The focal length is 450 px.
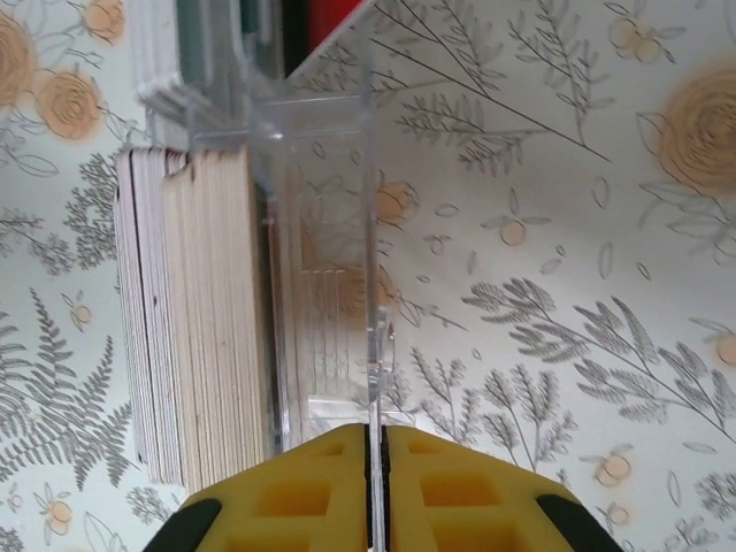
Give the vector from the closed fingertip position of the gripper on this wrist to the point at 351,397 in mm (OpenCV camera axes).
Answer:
(-9, 12, 83)

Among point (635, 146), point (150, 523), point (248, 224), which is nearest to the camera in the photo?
point (248, 224)

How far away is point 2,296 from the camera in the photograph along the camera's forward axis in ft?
0.68

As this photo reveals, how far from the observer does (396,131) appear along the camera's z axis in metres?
0.17

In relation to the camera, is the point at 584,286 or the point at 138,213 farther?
the point at 584,286

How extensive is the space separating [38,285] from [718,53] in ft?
0.94

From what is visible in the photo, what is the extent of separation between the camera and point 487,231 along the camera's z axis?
16.9 centimetres

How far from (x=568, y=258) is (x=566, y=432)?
0.07m

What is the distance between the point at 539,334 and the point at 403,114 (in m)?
0.10

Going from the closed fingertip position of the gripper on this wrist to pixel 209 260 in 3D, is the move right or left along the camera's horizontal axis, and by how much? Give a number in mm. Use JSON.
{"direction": "left", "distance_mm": 36}

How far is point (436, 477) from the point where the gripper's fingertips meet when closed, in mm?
25

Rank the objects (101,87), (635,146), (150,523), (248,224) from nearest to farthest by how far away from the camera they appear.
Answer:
(248,224) → (635,146) → (101,87) → (150,523)

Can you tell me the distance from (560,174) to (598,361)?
0.07m

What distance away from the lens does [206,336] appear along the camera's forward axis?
100 millimetres

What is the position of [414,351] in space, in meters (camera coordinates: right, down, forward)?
(0.017, 0.030, 0.179)

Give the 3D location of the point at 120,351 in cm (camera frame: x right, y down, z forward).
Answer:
(-11.2, 3.4, 19.9)

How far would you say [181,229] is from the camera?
0.321 feet

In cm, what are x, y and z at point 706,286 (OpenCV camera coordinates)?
(12.0, 0.4, 15.9)

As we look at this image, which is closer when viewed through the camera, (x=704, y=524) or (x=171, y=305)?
(x=171, y=305)

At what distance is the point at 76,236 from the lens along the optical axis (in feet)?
0.64

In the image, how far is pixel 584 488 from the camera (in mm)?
175

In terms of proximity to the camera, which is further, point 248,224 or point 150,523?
point 150,523

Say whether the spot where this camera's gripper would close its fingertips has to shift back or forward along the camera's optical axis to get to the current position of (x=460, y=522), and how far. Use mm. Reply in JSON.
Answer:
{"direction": "back", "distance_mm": 35}

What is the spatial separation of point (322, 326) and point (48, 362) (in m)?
0.14

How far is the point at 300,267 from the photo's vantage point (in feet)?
0.56

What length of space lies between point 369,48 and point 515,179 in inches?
2.89

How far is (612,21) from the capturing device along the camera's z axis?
6.07 inches
